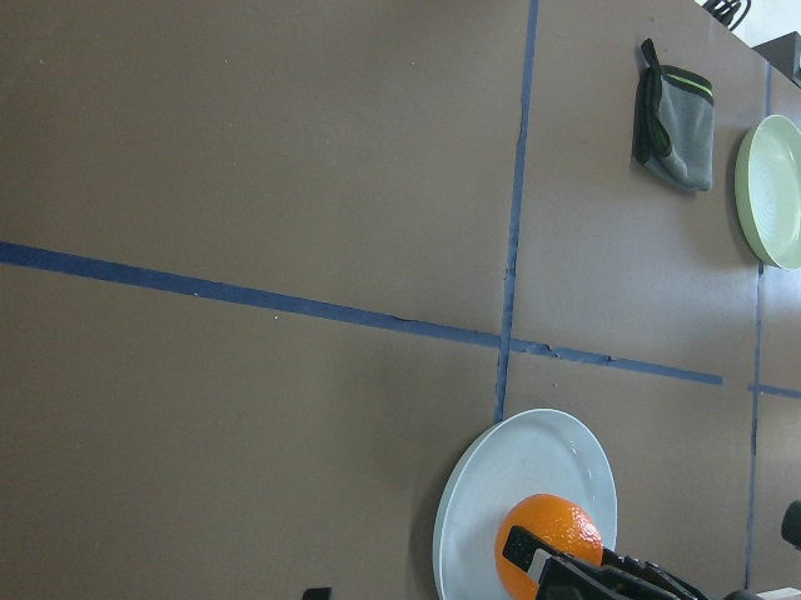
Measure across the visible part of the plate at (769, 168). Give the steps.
True size ~ 17.5 cm
Opposite edges: (767, 118), (767, 263)
Apparent size = 263 - 118 = 145 px
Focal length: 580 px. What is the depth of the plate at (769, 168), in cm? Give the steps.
Distance from the camera = focal length * true size / apparent size = 580 * 17.5 / 145 = 70.0 cm
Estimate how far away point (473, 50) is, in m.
0.45
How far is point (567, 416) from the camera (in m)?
0.46
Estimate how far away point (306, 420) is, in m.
0.36
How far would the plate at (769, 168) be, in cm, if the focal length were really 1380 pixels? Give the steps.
Distance from the camera = focal length * true size / apparent size = 1380 * 17.5 / 145 = 166.6 cm
